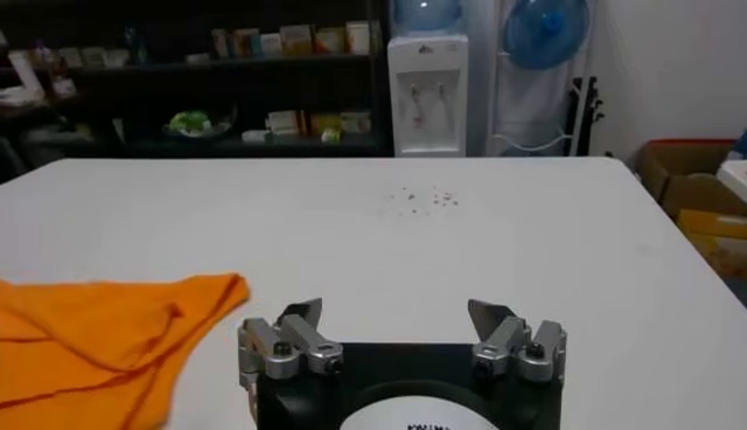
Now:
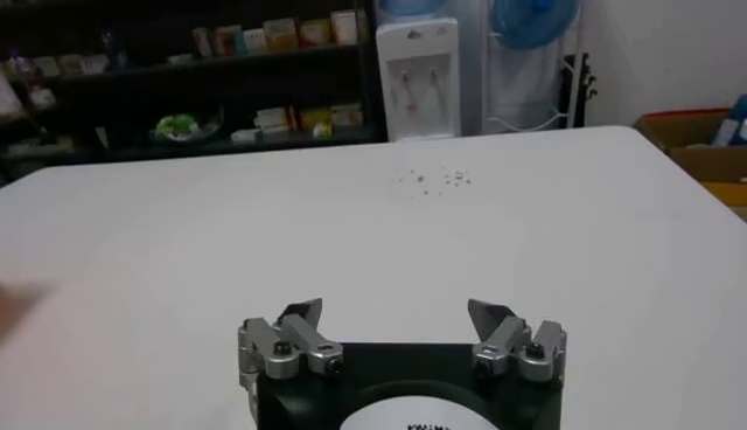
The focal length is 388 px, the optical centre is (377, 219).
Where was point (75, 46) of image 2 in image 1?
[98, 39]
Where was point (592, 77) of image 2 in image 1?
[599, 101]
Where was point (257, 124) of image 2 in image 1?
[268, 125]
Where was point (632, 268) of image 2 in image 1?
[596, 297]
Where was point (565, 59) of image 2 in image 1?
[573, 81]
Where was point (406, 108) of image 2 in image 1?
[414, 120]
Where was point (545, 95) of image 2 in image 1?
[552, 115]
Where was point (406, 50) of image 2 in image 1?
[416, 64]
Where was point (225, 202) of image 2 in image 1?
[228, 206]
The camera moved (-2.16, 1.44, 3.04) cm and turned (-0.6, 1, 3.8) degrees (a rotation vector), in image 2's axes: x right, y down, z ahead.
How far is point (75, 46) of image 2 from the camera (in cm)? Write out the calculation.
In image 1: (98, 39)
Lens distortion: small
Without the rotation = (98, 39) rotated by (0.6, -1, -3.8) degrees = (75, 51)
Parallax in y = 51 - 46 = 5 px, too small to triangulate
Estimated depth: about 193.2 cm
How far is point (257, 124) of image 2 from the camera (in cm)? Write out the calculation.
In image 1: (268, 125)
Lens distortion: small
Without the rotation = (268, 125) rotated by (0.6, -1, -3.8) degrees = (254, 128)
Parallax in y = 128 - 124 = 4 px, too small to triangulate
Estimated depth: about 187.3 cm
